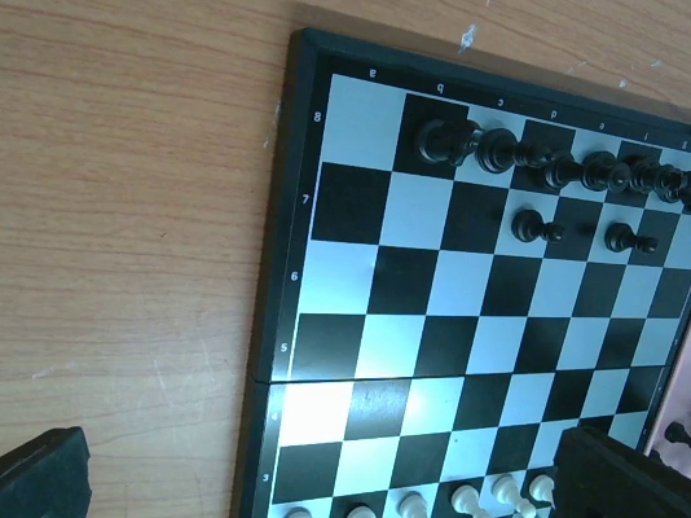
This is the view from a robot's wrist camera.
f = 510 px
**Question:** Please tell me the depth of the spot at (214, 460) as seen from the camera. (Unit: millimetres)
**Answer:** 233 millimetres.

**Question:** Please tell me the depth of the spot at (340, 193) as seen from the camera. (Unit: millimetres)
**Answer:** 207 millimetres.

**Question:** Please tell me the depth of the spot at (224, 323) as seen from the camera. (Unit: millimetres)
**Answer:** 218 millimetres.

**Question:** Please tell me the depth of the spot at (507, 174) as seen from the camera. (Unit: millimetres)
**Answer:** 238 millimetres.

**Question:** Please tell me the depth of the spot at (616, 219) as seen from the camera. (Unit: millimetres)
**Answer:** 275 millimetres.

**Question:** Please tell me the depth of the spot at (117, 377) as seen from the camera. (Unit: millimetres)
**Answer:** 204 millimetres.

